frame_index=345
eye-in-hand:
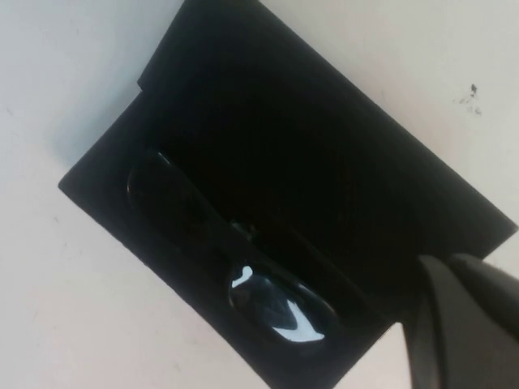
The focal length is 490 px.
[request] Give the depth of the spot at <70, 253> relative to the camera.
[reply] about 28.4 centimeters
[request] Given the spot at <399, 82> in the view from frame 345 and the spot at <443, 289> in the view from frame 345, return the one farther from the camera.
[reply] the spot at <399, 82> in the view from frame 345
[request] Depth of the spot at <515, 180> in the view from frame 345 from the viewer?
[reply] about 26.6 centimeters
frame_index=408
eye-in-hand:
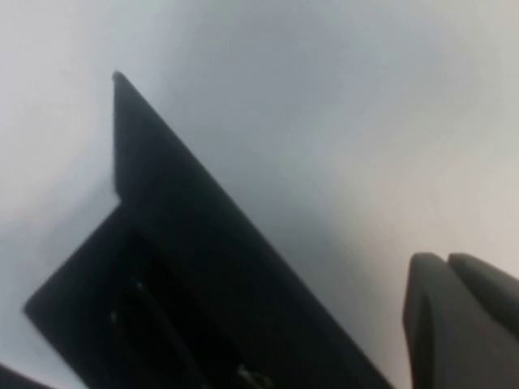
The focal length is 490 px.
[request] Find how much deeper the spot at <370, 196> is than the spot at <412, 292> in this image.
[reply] about 9.5 centimeters
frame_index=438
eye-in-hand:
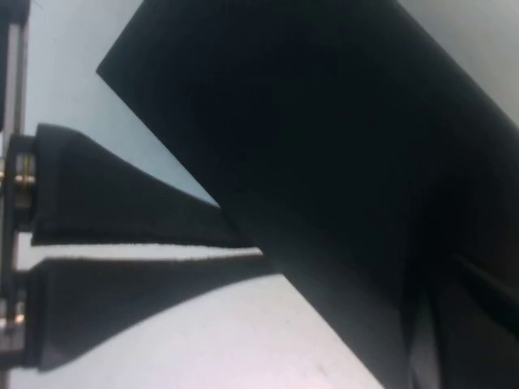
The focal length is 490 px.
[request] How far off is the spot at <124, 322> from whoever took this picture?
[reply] about 13.4 centimeters
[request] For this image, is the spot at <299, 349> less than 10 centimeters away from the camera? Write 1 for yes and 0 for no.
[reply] 0
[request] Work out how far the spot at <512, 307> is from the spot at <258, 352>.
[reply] about 12.4 centimeters
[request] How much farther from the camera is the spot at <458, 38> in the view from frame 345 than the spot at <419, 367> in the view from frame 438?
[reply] 16.5 centimeters
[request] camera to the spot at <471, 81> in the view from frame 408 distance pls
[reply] about 19.4 centimeters
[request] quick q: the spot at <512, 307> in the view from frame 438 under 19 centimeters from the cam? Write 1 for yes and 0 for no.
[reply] 1
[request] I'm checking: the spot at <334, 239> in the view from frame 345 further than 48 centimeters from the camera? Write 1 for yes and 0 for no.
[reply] 0
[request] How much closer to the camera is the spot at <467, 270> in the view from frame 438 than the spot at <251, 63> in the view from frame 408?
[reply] 11.3 centimeters
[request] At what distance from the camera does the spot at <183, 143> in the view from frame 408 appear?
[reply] about 23.3 centimeters
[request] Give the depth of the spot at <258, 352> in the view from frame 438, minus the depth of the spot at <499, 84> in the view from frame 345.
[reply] -7.0 centimeters
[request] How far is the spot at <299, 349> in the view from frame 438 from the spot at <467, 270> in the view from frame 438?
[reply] about 10.0 centimeters
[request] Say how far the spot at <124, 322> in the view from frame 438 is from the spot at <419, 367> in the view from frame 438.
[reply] about 7.6 centimeters
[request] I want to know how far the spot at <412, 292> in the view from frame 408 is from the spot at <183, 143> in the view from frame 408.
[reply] about 14.6 centimeters
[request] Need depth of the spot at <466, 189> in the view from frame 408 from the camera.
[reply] about 20.0 centimeters
